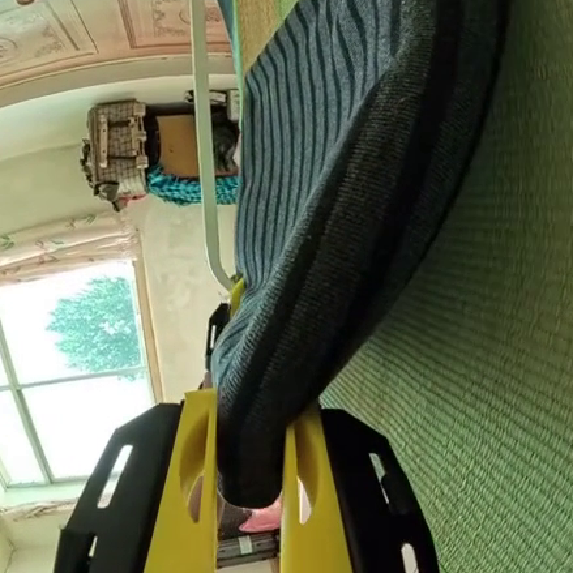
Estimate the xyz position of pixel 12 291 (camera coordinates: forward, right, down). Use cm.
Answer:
(211.9, -185.6, -8.8)

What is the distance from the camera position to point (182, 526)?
0.06 metres

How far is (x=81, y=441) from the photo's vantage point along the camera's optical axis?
2.44 meters

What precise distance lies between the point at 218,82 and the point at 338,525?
166.9 cm

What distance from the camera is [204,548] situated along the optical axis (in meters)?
0.06

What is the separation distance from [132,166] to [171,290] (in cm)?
94.9

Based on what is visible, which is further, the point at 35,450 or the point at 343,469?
the point at 35,450

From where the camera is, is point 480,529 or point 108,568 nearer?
point 108,568

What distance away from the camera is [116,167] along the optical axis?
1445mm

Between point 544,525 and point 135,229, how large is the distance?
2239 mm

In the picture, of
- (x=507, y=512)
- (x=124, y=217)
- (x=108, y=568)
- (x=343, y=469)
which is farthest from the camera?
(x=124, y=217)

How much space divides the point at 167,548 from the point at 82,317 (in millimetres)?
2596

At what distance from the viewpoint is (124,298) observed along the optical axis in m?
2.30

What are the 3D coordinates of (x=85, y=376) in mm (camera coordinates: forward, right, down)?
(2359, -1466, 585)

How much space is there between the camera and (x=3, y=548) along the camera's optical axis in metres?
1.95

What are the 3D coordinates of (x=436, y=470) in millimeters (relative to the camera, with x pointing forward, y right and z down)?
(167, 82, 90)

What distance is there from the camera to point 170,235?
2.17 m

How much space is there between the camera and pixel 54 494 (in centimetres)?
229.5

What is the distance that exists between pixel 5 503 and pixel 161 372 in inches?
75.83

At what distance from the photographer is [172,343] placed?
7.587ft

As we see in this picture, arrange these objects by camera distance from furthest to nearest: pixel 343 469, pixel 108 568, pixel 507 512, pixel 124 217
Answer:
pixel 124 217, pixel 507 512, pixel 343 469, pixel 108 568

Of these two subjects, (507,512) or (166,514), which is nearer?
(166,514)
